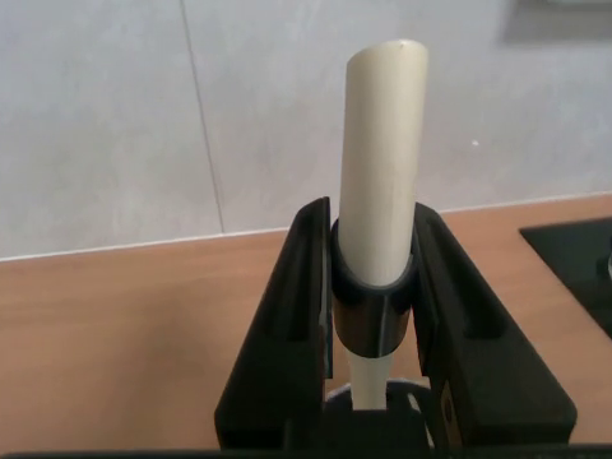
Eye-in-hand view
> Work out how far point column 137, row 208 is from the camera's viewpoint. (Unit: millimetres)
674mm from the camera.
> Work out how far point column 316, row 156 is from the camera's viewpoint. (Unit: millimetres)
Estimated at 661mm.
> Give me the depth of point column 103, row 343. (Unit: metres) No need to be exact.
Approximately 0.53m.
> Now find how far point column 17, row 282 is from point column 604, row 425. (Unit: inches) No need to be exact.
30in or so.
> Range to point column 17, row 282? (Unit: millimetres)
Estimated at 604mm.
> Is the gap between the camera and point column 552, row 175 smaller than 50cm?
no
